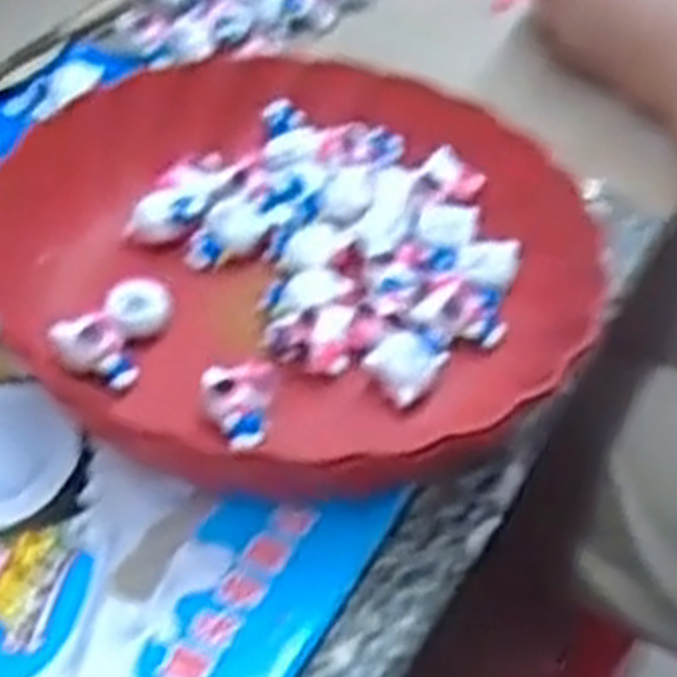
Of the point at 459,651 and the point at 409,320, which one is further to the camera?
the point at 459,651

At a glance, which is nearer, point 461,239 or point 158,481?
point 158,481

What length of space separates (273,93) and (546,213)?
146 millimetres

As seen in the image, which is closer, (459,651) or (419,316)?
(419,316)

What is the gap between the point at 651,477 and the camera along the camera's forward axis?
76.4 cm

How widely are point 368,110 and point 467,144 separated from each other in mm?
50

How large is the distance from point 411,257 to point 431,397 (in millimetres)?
66

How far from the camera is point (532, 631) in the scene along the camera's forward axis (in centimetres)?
100.0

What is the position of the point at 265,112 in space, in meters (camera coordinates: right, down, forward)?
(-0.034, -0.103, 0.649)

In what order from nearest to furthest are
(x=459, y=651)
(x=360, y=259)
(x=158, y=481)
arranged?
(x=158, y=481), (x=360, y=259), (x=459, y=651)

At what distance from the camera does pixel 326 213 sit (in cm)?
60.5

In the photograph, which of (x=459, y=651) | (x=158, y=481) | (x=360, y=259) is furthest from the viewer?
(x=459, y=651)

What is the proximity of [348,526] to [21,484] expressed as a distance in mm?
124

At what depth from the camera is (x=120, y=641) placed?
18.45 inches

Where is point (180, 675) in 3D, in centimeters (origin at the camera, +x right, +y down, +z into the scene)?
(-5.3, 11.4, 46.3)

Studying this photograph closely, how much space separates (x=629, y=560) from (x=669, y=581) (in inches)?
0.94

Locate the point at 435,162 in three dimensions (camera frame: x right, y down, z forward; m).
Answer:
(0.042, -0.077, 0.628)

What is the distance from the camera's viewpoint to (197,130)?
645mm

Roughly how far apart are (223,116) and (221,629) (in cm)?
26.9

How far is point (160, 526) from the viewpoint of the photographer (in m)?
0.508

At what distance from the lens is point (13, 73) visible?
688 mm

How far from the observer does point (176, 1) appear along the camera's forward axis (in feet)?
2.500

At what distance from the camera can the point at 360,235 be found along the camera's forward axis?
60.4 centimetres
